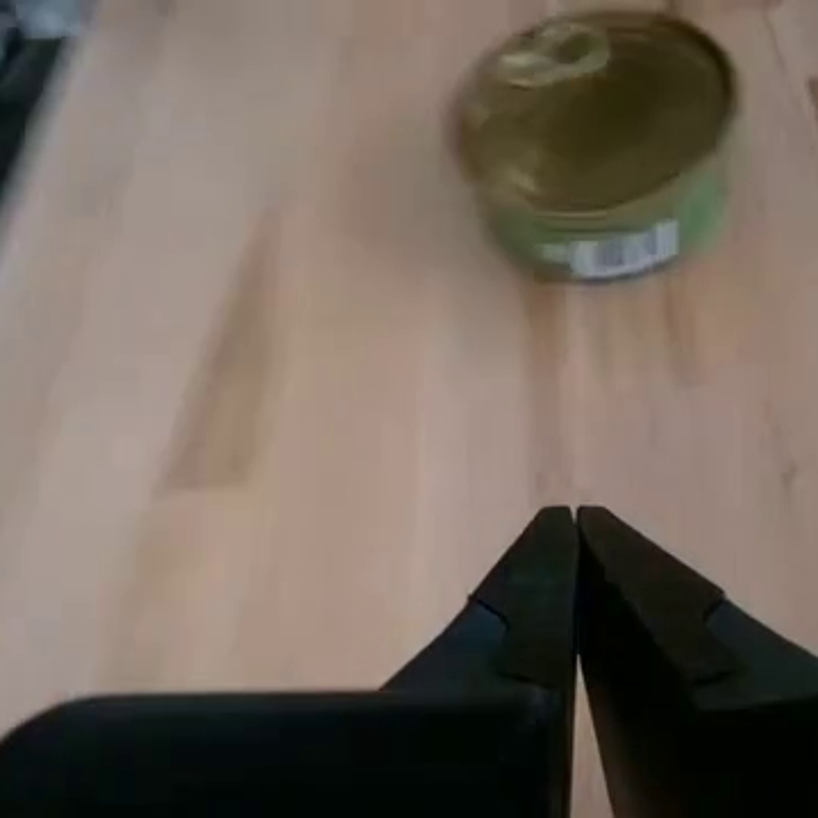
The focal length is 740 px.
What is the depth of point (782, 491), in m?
0.193
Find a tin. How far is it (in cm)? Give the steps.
Location: (596, 112)
Edge pixels: (455, 146), (725, 146)
Apparent span = 725 - 455 = 270 px
Actual span ~ 8.0 cm
Depth = focal length * actual span / apparent span = 740 * 8.0 / 270 = 21.9 cm
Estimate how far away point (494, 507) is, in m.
0.206
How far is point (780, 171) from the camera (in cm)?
24.1
